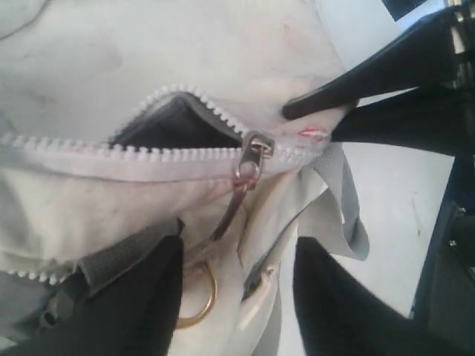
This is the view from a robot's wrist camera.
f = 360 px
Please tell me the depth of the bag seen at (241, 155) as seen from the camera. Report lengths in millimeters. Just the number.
126
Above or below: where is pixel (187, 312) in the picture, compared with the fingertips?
below
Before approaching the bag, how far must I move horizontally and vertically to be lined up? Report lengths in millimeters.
0 right, 30 up
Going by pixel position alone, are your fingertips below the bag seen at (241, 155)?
yes
